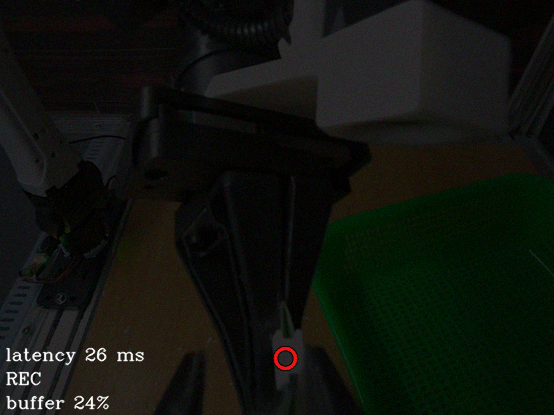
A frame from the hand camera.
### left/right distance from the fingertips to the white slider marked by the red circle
1.2 cm right

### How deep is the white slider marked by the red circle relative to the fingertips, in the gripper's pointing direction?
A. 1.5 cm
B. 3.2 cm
A

